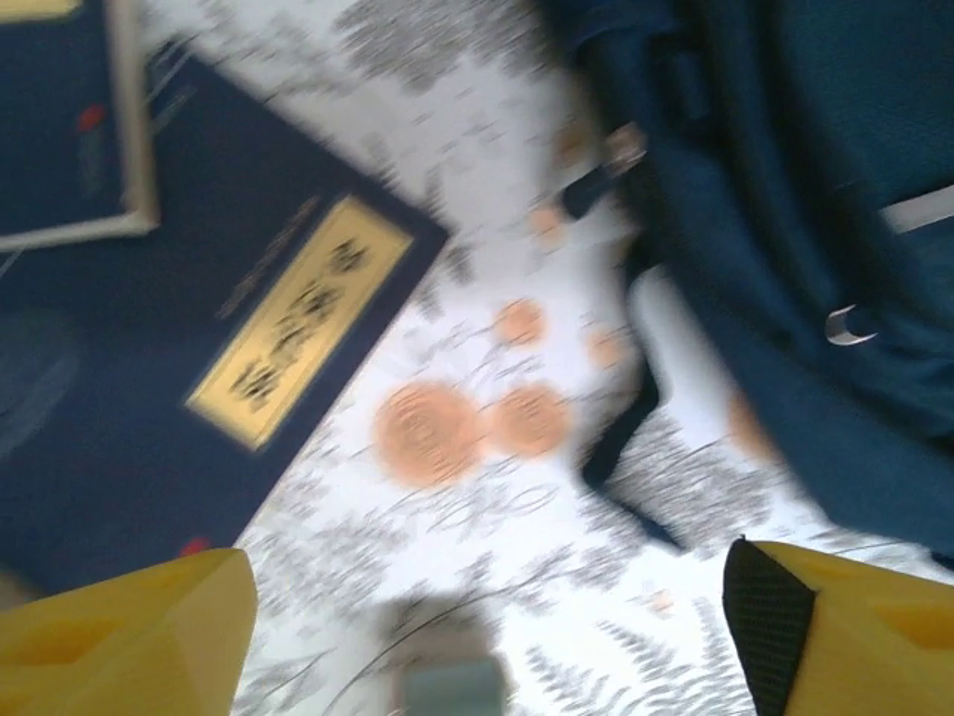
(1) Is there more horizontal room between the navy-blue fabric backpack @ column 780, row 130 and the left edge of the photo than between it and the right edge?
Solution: yes
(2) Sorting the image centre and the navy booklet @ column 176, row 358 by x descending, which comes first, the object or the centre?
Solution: the centre
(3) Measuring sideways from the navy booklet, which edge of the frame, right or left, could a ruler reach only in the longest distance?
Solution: right
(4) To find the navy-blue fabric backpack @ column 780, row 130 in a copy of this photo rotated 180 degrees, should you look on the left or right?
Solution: left
